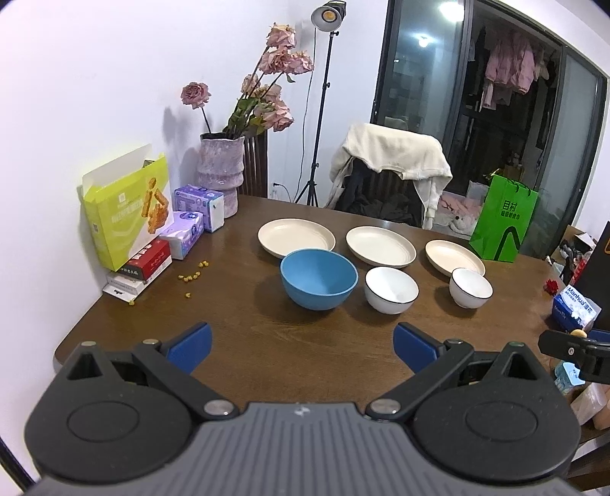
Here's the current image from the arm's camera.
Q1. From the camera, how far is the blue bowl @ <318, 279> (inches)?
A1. 24.6 inches.

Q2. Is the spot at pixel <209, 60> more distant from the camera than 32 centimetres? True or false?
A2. True.

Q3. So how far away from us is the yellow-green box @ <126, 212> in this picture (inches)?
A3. 19.0 inches.

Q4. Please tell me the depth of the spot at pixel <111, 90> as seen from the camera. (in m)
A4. 0.402 metres.

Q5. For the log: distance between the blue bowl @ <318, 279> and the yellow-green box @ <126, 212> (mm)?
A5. 433 millimetres.

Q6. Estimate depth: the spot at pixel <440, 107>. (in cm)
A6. 194.6 centimetres.

